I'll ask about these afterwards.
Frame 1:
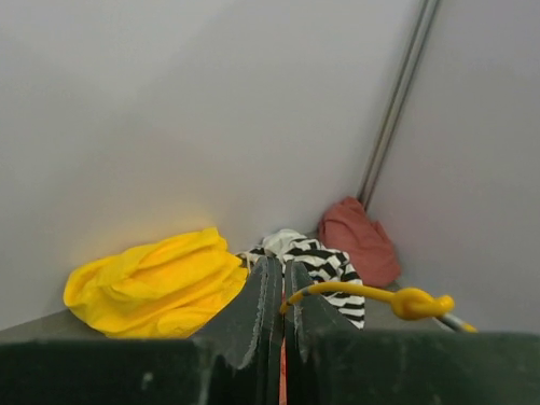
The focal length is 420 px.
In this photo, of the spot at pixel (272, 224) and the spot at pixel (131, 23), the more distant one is the spot at pixel (272, 224).
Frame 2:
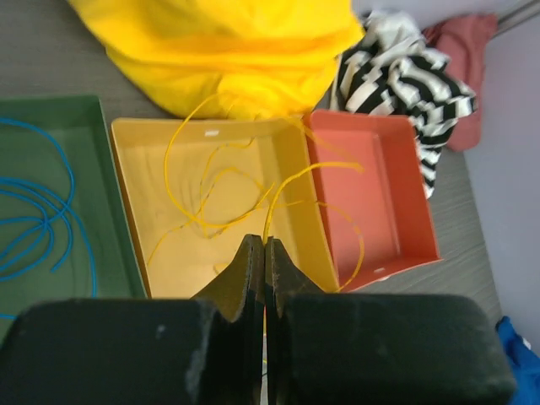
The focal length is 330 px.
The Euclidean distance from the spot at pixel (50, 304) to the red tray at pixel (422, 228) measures 18.8 in.
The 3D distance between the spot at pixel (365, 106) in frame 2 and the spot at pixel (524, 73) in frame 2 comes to 14.0 in.
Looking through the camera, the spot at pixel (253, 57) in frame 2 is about 12.5 in away.
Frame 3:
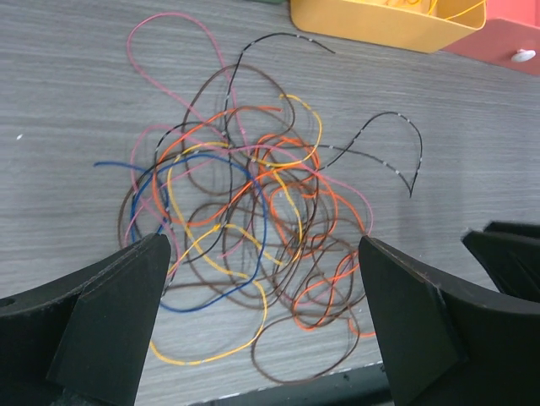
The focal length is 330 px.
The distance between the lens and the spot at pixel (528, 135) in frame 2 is 23.0 in.
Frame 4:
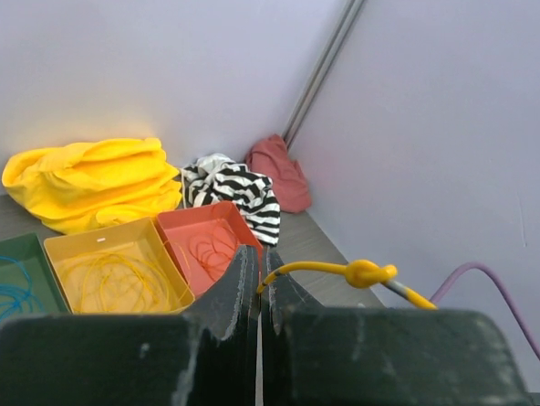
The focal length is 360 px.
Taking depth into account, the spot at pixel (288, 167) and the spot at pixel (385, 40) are 15.3 in apart.
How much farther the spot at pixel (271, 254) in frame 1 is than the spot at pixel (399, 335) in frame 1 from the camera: 34.8 in.
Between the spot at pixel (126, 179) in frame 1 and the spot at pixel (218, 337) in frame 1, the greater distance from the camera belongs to the spot at pixel (126, 179) in frame 1.
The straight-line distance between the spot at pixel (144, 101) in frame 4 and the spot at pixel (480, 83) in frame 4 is 24.9 in.
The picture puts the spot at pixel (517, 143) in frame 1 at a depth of 27.4 in.
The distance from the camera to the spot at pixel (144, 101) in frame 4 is 27.7 in.
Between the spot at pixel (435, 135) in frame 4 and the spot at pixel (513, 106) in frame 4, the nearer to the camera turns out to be the spot at pixel (513, 106) in frame 4.
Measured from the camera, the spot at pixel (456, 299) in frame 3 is 3.0 in away.
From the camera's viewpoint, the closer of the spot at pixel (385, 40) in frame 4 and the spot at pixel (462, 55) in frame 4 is the spot at pixel (462, 55) in frame 4.
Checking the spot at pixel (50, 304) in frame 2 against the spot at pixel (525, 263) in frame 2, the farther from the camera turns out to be the spot at pixel (525, 263) in frame 2.
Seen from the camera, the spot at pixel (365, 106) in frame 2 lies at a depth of 17.7 in.
